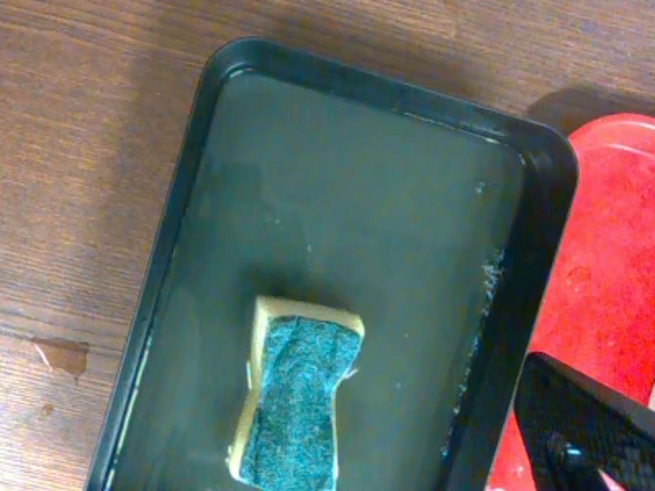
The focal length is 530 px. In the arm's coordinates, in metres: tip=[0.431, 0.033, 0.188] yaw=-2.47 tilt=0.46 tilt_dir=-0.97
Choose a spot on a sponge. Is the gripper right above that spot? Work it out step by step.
Sponge: at (307, 342)
Going straight down, the gripper lands at: (245, 259)
Error right in the picture ≈ 0.031 m
Error up in the picture ≈ -0.038 m
Picture right, in the arm's axes = (cos(yaw), sin(yaw)) = (cos(-2.47), sin(-2.47)) = (-0.783, -0.622)
Picture up, in the arm's axes = (-sin(yaw), cos(yaw)) = (0.622, -0.783)
Move = error right * picture right + error up * picture up = 0.031 * (-0.783, -0.622) + (-0.038) * (0.622, -0.783) = (-0.048, 0.010) m
Goal = tip + move = (0.431, 0.033) + (-0.048, 0.010) = (0.383, 0.043) m
Distance to move = sqrt((-0.048)^2 + 0.010^2) = 0.049 m
Lined up (within 0.02 m)? 0.049 >= 0.02, so no
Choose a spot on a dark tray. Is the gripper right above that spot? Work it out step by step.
Dark tray: at (382, 193)
Going straight down, the gripper lands at: (245, 259)
Error right in the picture ≈ 0.074 m
Error up in the picture ≈ 0.037 m
Picture right, in the arm's axes = (cos(yaw), sin(yaw)) = (cos(-2.47), sin(-2.47)) = (-0.783, -0.622)
Picture up, in the arm's axes = (-sin(yaw), cos(yaw)) = (0.622, -0.783)
Move = error right * picture right + error up * picture up = 0.074 * (-0.783, -0.622) + 0.037 * (0.622, -0.783) = (-0.035, -0.075) m
Goal = tip + move = (0.431, 0.033) + (-0.035, -0.075) = (0.396, -0.042) m
Distance to move = sqrt((-0.035)^2 + (-0.075)^2) = 0.083 m
Lined up (within 0.02 m)? 0.083 >= 0.02, so no
